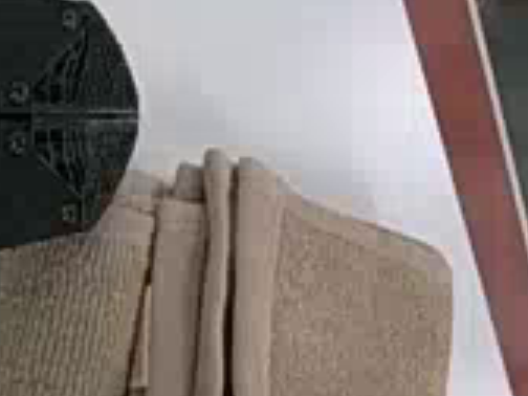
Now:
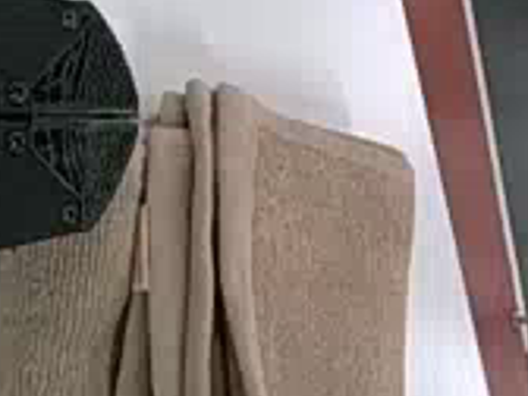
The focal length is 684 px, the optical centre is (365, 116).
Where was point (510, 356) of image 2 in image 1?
out of view
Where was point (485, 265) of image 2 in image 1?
[517, 316]
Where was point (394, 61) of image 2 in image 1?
[419, 141]
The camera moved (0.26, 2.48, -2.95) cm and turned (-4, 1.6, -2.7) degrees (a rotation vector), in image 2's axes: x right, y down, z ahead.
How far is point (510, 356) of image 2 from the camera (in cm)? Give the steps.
In image 1: out of view, so can't triangulate
Depth ~ 354.1 cm
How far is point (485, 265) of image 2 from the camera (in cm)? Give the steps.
In image 1: (517, 316)
Lens distortion: small
Without the rotation = (517, 316) rotated by (4, -1.6, 2.7) degrees = (486, 270)
Shift in y = 270 - 265 = 5 px, too small to triangulate
Depth ~ 333.3 cm
